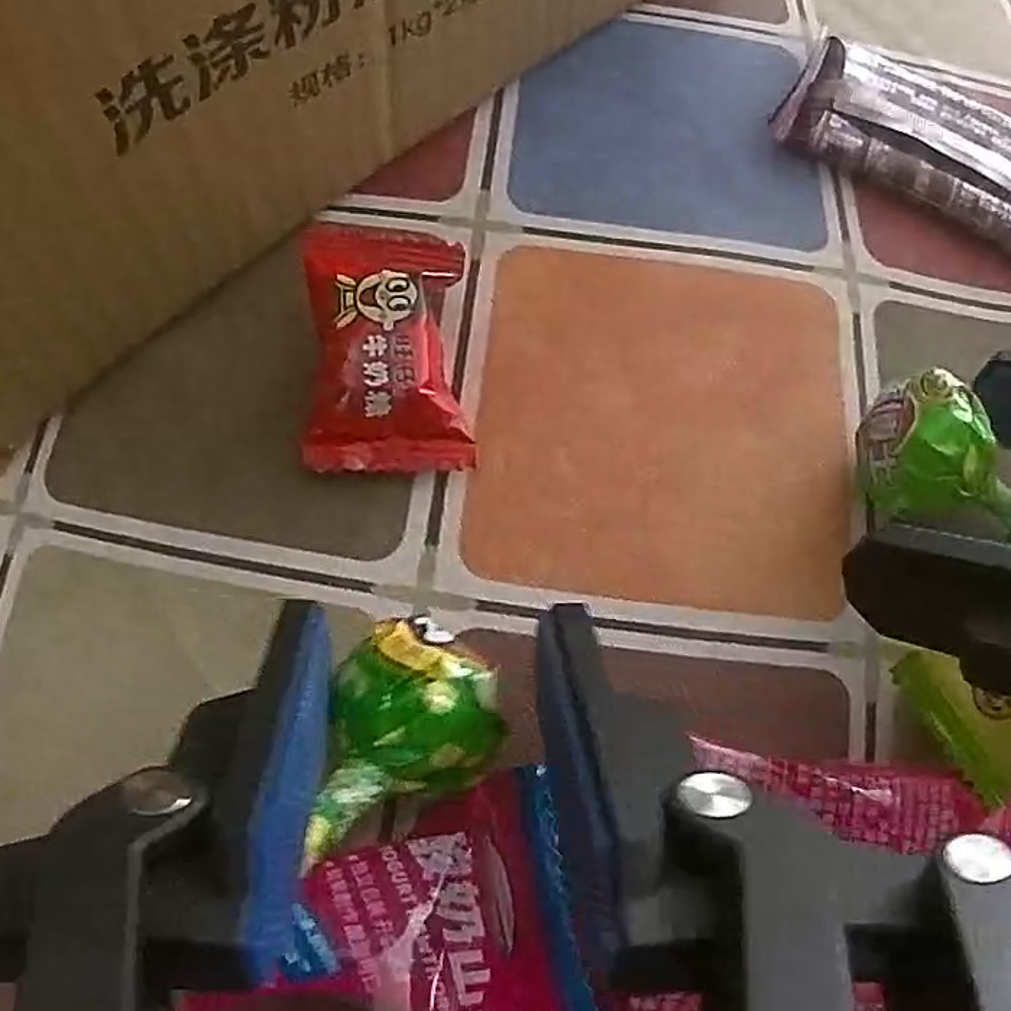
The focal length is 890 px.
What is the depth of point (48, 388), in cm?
14.7
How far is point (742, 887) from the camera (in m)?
0.063
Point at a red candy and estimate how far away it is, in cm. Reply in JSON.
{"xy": [373, 285], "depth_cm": 14.9}
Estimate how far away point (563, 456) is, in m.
0.151
